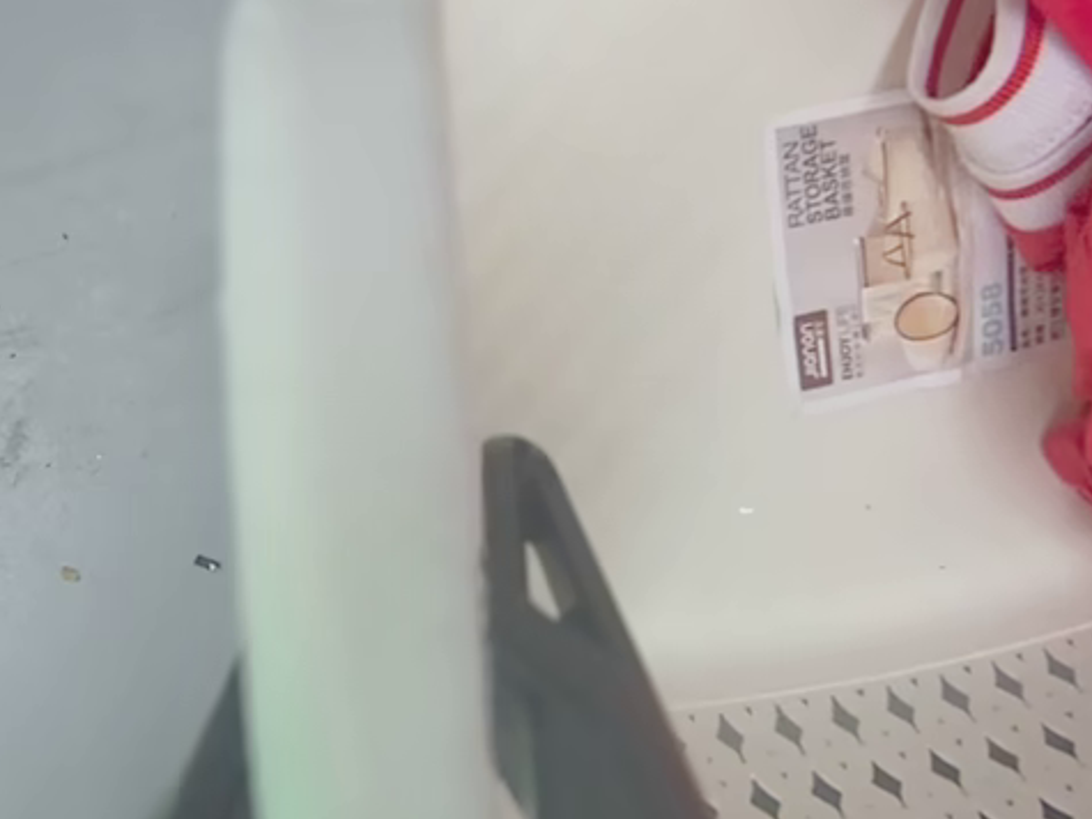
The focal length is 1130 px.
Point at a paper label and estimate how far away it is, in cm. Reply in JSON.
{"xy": [918, 302], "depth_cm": 24.0}
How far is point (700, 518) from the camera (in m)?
0.249
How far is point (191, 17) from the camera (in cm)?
44.3
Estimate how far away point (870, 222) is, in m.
0.235
